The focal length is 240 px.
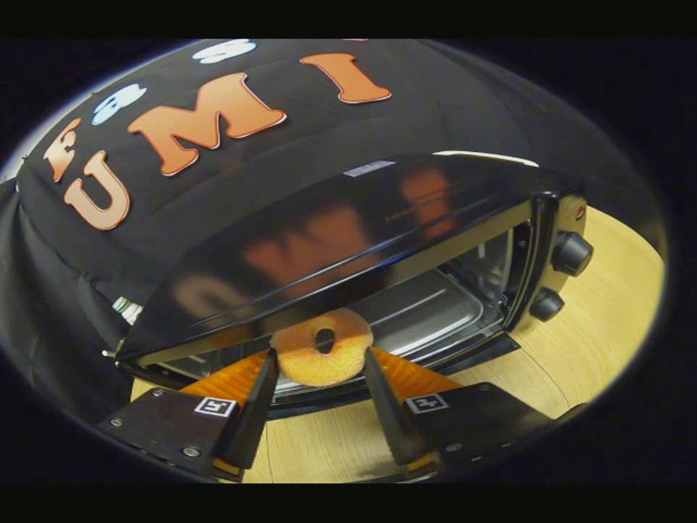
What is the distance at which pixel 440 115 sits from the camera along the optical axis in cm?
54.9

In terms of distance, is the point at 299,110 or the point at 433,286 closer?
the point at 433,286

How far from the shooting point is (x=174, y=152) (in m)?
0.452

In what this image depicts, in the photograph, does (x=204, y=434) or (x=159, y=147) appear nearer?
(x=204, y=434)

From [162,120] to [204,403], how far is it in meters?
0.746

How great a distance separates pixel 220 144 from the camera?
1.586ft

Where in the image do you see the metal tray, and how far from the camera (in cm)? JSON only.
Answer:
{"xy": [429, 312], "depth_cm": 21.8}

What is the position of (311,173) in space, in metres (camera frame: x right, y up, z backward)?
(-0.094, 0.278, -0.608)

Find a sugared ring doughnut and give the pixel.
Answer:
(321, 358)

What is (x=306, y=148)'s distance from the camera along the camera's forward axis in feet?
1.829

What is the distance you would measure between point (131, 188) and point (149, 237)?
214 mm

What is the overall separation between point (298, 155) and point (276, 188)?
0.407ft

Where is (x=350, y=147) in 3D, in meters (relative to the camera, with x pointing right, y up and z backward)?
(0.014, 0.357, -0.581)

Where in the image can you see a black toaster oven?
(356, 225)

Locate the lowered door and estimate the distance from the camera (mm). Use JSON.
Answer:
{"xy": [320, 395], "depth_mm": 207}

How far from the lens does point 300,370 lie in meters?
0.133

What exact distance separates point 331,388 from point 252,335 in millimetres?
143

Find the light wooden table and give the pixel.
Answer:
(589, 341)

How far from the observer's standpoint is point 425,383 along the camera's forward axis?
9.3 centimetres

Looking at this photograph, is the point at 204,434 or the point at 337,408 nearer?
the point at 204,434

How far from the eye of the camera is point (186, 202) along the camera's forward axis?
55.7 centimetres

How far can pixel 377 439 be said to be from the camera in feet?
0.558
